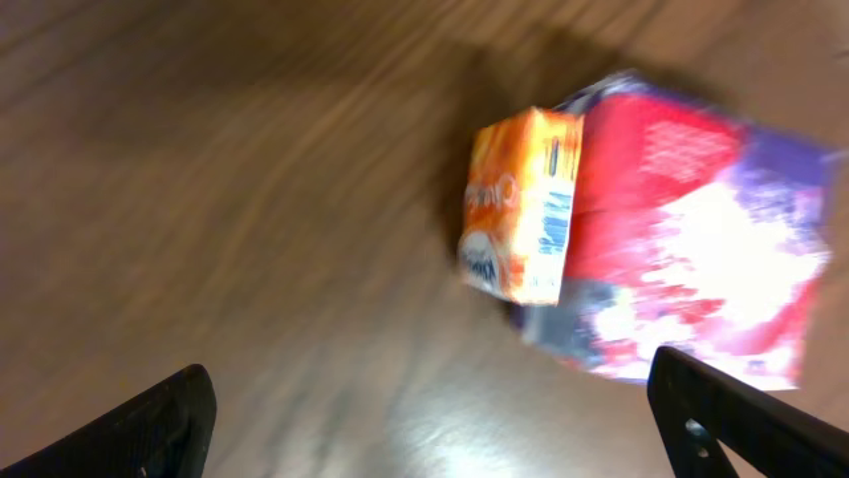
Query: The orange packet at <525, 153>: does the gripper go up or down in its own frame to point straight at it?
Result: up
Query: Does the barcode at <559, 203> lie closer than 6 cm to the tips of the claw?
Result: no
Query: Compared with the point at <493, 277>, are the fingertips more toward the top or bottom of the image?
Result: bottom
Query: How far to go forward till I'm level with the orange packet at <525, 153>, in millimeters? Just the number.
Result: 91
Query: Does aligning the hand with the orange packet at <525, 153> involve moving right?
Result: yes
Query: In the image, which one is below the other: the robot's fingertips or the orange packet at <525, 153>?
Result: the robot's fingertips
